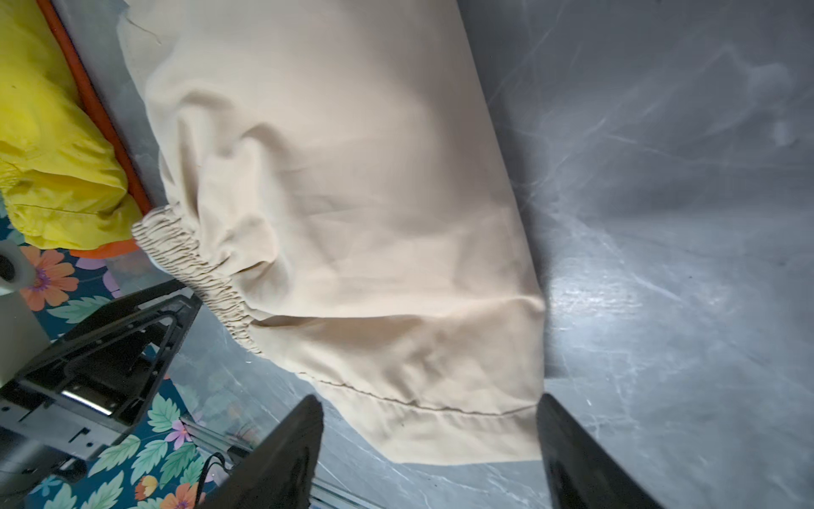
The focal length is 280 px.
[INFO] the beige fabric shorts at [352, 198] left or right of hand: left
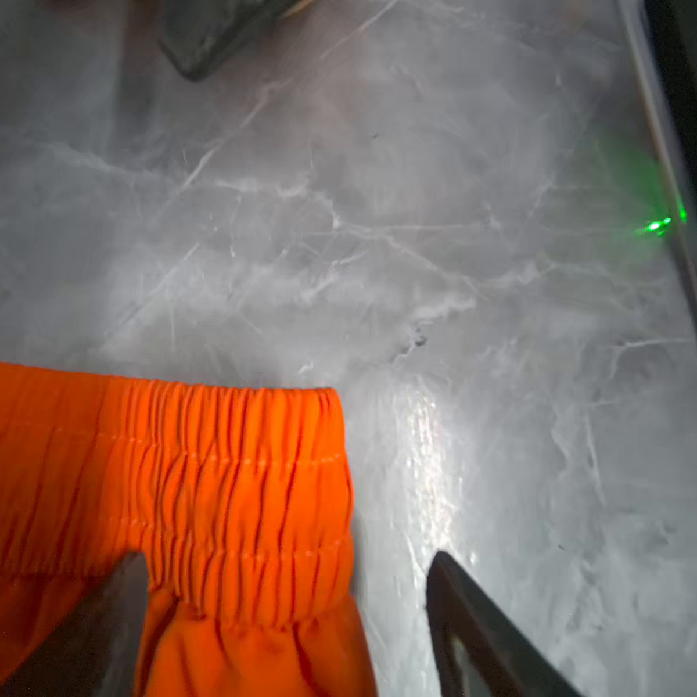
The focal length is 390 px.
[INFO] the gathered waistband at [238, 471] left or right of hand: left
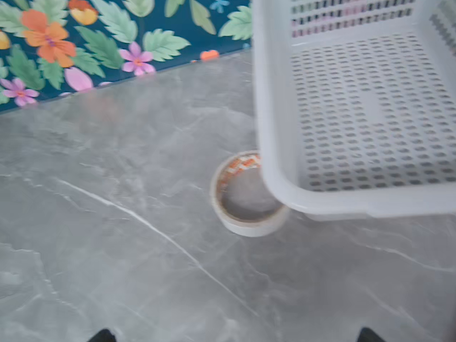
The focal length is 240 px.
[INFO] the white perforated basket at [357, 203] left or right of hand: right
